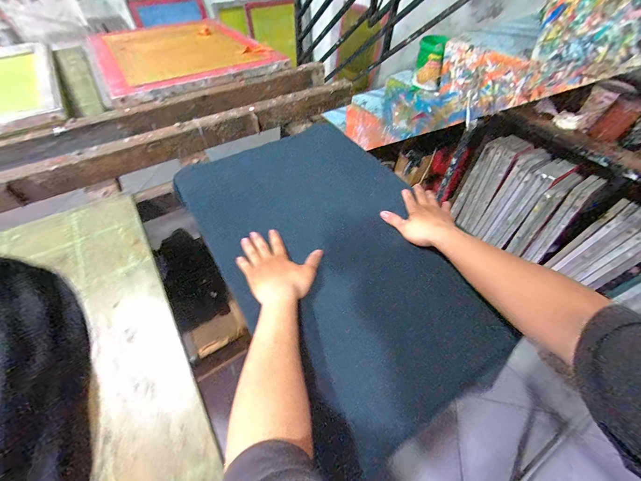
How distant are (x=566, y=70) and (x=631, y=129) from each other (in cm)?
28.3

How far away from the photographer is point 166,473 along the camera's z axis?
283mm

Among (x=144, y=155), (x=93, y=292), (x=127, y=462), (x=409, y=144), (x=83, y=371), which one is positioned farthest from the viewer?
(x=409, y=144)

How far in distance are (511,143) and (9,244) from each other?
57.32 inches

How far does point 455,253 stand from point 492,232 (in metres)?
1.142

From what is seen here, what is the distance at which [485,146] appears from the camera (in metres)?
1.163

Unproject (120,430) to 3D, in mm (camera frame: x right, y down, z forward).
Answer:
(-220, 208, 304)

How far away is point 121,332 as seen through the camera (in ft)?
1.213

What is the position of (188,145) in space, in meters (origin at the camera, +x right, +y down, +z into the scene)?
(-0.297, -0.212, 0.619)

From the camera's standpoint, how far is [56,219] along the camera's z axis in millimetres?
502

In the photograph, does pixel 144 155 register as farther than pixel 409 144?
No

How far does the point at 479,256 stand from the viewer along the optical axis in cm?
37.9

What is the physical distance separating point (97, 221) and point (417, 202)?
571 mm

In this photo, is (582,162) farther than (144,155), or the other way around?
(582,162)

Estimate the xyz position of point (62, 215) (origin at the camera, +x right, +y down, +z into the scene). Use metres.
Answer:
(-0.474, -0.045, 0.508)

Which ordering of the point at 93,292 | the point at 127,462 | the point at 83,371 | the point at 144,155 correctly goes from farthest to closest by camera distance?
the point at 144,155 → the point at 93,292 → the point at 83,371 → the point at 127,462

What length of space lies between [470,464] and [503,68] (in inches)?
54.51

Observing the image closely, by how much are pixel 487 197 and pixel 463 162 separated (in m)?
0.196

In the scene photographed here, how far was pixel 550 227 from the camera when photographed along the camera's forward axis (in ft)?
3.650

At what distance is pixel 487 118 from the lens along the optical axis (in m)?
1.018

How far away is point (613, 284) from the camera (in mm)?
993

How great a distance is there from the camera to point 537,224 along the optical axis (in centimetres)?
112.1

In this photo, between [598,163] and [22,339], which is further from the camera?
[598,163]
